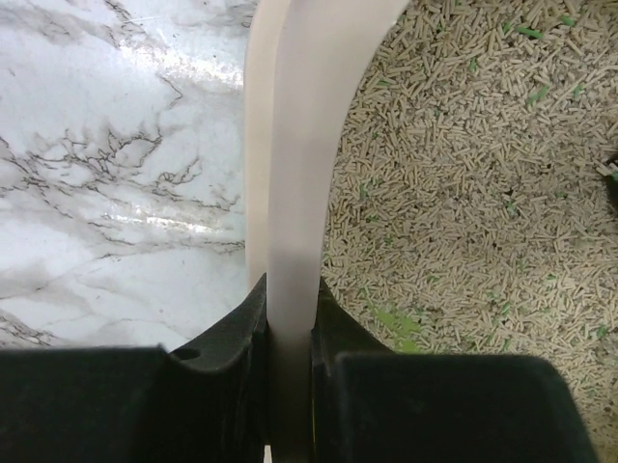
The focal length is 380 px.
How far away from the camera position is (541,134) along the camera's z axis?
0.644 feet

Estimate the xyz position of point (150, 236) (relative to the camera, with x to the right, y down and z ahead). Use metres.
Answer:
(-0.100, 0.000, 0.233)

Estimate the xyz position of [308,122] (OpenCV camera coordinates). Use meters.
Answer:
(-0.001, -0.025, 0.083)

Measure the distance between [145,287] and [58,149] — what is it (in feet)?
0.316

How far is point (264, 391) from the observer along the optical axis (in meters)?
0.091

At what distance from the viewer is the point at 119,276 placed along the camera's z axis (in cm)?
24.1

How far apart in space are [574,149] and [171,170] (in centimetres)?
22.4

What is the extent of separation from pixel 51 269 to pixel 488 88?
276 millimetres

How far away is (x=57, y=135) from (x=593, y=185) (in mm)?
304

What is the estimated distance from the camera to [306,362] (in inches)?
3.83

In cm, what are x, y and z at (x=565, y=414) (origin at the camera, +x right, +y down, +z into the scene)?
(2.0, 1.4, 3.0)

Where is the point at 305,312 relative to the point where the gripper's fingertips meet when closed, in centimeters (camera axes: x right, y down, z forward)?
(0.5, 0.0, -5.4)

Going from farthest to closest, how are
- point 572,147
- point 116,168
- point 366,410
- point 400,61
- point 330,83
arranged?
point 116,168 → point 572,147 → point 400,61 → point 330,83 → point 366,410

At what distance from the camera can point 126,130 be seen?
21.5 cm

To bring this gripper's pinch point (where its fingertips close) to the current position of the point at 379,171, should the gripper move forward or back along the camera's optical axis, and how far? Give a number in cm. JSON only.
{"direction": "forward", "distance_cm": 5.4}

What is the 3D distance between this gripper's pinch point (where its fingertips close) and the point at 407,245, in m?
0.095

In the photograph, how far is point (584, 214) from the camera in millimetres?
214

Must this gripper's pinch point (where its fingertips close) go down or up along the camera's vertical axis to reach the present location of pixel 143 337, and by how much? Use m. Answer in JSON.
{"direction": "down", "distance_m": 0.049}

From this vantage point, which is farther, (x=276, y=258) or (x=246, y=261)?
(x=246, y=261)

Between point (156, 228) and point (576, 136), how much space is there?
242mm

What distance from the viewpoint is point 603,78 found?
7.26 inches

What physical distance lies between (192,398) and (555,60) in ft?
0.711

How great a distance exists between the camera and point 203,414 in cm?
4.9

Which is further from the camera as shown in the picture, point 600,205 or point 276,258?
point 600,205

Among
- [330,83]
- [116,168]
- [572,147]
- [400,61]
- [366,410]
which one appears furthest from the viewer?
[116,168]

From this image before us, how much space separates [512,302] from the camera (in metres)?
0.233
